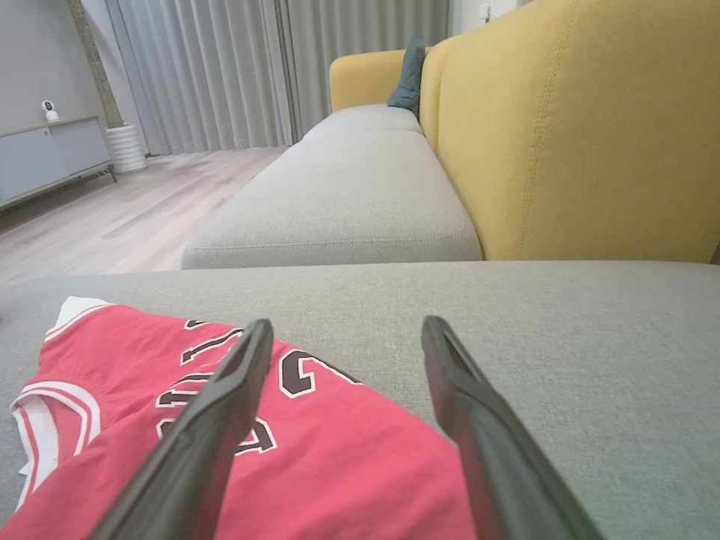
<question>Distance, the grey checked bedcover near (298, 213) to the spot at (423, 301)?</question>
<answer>This photo doesn't show any grey checked bedcover.</answer>
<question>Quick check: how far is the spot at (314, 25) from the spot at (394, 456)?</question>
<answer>391.2 centimetres</answer>
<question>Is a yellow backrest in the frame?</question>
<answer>yes</answer>
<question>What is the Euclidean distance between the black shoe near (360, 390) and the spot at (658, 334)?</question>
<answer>I'd need a view that shows the black shoe, and this one doesn't.</answer>
